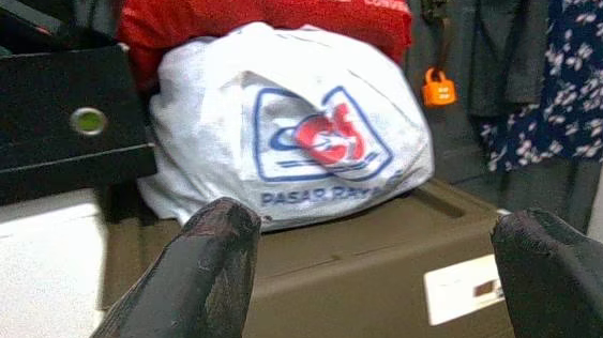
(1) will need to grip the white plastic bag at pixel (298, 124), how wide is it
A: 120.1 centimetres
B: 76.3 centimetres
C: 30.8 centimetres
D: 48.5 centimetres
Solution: C: 30.8 centimetres
